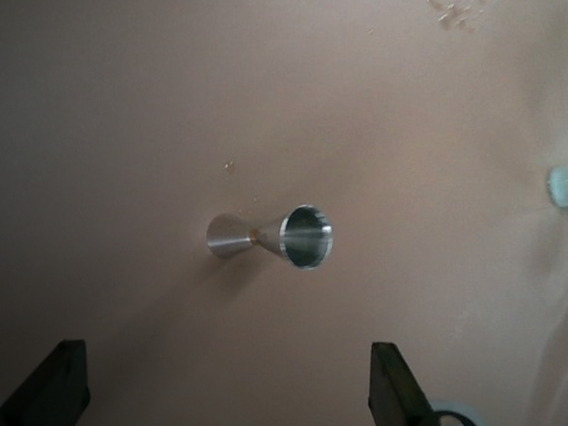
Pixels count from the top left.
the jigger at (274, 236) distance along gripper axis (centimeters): 20
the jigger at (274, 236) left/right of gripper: right
